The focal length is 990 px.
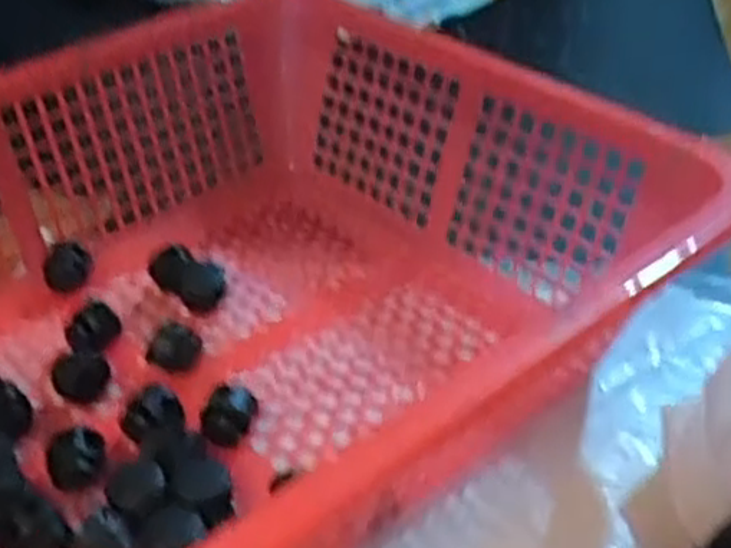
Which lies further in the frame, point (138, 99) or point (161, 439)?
point (138, 99)

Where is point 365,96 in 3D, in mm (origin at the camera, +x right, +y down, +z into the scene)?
(0, -70, 391)

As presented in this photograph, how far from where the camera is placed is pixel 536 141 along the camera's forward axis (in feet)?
1.127

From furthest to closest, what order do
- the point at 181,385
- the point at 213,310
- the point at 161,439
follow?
the point at 213,310, the point at 181,385, the point at 161,439

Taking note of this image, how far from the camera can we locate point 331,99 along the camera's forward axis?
407mm

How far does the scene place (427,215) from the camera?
383 mm

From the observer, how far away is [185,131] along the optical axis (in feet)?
1.292

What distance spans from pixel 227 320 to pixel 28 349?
0.070 metres

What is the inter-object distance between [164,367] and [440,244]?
121 mm

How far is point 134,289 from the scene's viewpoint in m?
0.358

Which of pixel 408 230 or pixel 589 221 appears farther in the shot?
pixel 408 230

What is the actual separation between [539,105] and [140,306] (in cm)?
15.7

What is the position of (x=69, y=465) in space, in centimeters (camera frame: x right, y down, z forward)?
(-8.4, 5.5, 27.8)

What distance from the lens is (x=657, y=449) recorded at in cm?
31.1

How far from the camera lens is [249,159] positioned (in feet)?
1.341

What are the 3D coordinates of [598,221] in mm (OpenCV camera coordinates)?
(77, -17, 330)

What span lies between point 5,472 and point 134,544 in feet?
0.155

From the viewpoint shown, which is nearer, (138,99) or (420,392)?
(420,392)

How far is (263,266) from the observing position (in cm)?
37.2

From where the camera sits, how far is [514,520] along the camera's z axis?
0.286 m

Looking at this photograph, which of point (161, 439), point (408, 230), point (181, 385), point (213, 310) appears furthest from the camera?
point (408, 230)

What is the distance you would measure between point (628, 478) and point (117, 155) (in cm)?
21.7

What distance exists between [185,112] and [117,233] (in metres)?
0.055
